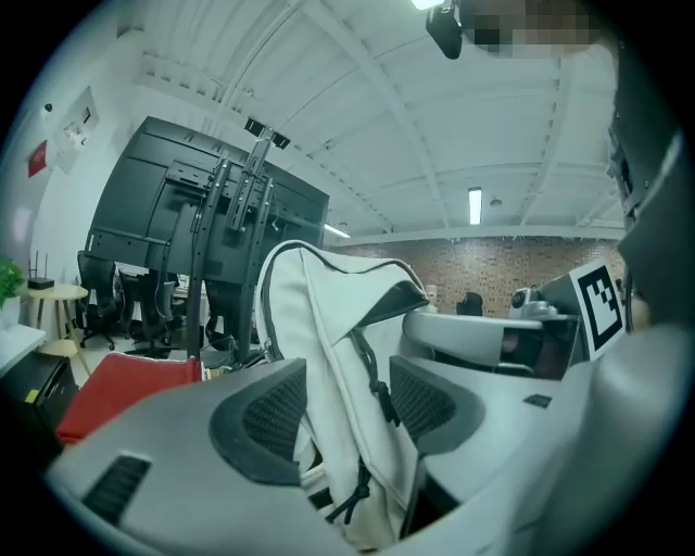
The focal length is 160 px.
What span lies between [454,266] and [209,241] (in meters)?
4.071

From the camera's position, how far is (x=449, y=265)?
3380 mm

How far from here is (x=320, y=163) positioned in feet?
7.562

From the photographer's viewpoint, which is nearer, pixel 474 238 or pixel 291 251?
pixel 291 251

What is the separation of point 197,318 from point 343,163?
2668mm

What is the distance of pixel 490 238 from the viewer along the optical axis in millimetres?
2861

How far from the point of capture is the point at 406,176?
93.60 inches

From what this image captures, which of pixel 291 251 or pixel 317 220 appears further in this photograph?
pixel 317 220

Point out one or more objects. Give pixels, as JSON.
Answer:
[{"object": "black zipper pull cord", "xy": [378, 392]}]

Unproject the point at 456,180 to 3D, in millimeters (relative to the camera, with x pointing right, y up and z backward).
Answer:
(1802, 1538, -2159)

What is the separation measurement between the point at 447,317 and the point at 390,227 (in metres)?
4.622

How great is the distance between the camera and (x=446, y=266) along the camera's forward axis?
340.6cm

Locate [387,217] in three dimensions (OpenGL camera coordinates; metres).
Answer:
(1.039, 1.450, -3.951)

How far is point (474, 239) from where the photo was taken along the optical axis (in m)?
3.090

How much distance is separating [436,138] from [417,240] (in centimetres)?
268.7

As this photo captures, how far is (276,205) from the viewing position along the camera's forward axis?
2.360 feet

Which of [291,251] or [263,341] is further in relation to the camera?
[291,251]

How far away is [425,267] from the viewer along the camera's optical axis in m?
3.730
